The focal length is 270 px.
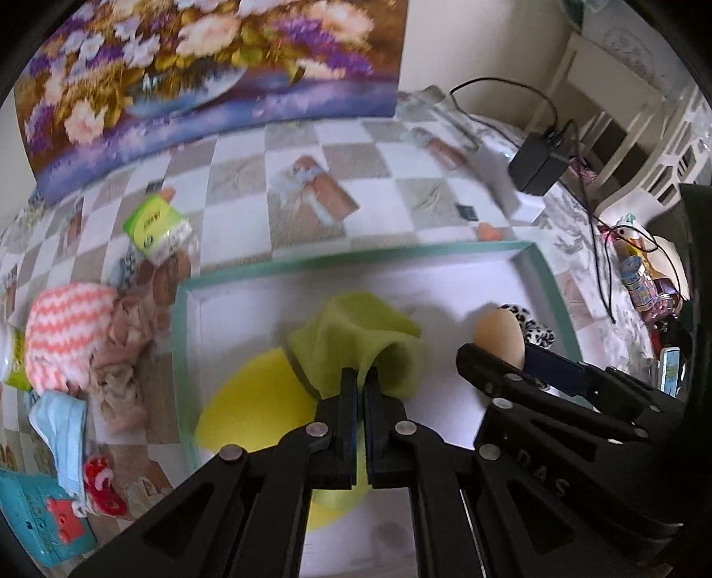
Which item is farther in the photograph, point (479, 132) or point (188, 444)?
point (479, 132)

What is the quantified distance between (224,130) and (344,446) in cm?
37.0

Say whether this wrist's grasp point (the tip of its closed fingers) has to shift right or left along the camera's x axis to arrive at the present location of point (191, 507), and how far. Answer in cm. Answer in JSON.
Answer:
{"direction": "left", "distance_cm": 4.2}

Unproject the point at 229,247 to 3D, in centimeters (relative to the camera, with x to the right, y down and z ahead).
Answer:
(-10.2, -4.7, 20.2)

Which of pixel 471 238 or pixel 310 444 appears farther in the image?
pixel 471 238

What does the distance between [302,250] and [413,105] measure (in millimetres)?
335

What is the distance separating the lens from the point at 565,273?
23.9 cm

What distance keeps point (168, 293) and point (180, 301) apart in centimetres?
4.7

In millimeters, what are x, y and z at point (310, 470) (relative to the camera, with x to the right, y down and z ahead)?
(-13, 47, 66)

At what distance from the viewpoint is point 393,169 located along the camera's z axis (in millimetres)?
258

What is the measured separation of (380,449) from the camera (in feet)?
0.24

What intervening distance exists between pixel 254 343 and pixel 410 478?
0.14 m

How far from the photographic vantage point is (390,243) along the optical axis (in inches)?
8.65

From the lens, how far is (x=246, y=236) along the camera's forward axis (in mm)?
208

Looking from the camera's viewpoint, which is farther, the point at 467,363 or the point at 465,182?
the point at 465,182

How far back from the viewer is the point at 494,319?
0.15m

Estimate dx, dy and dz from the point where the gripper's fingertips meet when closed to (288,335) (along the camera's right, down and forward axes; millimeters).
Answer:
(-42, -16, 40)

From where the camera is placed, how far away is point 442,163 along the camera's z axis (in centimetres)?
27.6

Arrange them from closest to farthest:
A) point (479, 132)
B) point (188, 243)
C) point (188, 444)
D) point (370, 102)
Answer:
point (188, 444)
point (188, 243)
point (370, 102)
point (479, 132)

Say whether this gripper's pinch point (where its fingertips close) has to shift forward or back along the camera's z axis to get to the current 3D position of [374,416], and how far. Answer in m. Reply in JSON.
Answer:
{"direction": "back", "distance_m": 0.043}

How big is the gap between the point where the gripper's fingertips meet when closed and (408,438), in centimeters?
5.9

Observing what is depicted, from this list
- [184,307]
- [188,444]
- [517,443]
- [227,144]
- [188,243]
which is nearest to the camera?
[517,443]

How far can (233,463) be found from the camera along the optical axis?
0.06 meters

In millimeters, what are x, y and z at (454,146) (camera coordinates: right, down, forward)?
(132, -210, 299)

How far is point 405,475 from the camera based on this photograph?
0.216ft

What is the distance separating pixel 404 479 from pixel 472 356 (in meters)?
0.08

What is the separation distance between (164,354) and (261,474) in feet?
0.50
